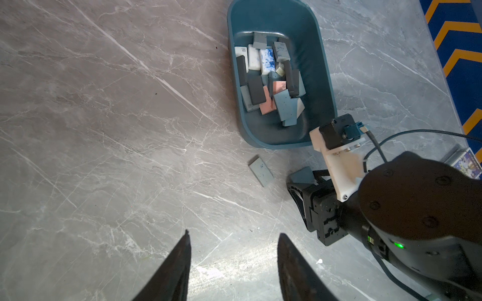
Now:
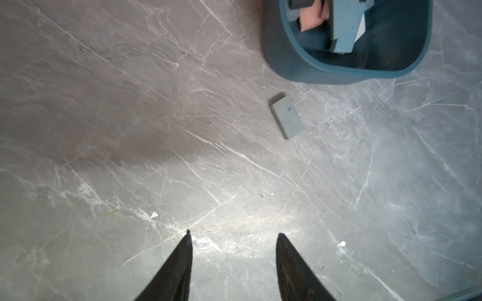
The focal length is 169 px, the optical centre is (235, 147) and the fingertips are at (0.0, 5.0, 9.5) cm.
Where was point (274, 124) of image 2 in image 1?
[253, 177]
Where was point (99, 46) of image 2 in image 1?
[137, 147]
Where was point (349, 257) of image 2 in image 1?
[328, 272]
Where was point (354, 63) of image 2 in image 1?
[301, 128]
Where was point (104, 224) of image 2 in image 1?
[143, 266]
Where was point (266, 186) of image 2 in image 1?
[253, 222]
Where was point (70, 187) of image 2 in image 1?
[120, 242]
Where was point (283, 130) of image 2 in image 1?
[259, 181]
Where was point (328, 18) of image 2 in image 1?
[276, 108]
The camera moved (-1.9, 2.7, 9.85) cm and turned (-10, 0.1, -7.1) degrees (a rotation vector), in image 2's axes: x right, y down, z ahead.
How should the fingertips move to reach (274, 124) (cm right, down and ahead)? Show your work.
In image 1: (253, 177)
Lens distortion: small, but non-square pixels can throw off triangulation
Depth by eye ≈ 20.6 cm
Right of the camera = (x − centre x) × depth / focal length = (274 − 235) × 20.6 / 169 = 4.8 cm
Down from the camera = (y − centre y) × depth / focal length = (124 − 147) × 20.6 / 169 = -2.8 cm
From the fingertips = (right, down, depth) − fingertips = (4.8, -2.8, 20.6) − (0.0, 5.0, 9.5) = (4.8, -7.8, 11.1) cm
Would the fingertips close on that exact spot? no
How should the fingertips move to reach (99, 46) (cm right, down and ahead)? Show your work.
In image 1: (137, 147)
Lens distortion: small, but non-square pixels can throw off triangulation
Depth by eye ≈ 16.5 cm
Right of the camera ≈ -13.4 cm
Down from the camera ≈ -9.3 cm
From the fingertips = (right, down, depth) − fingertips = (-13.4, -9.3, 16.5) − (0.0, 5.0, 9.5) = (-13.4, -14.3, 7.0) cm
Would the fingertips close on that exact spot? no
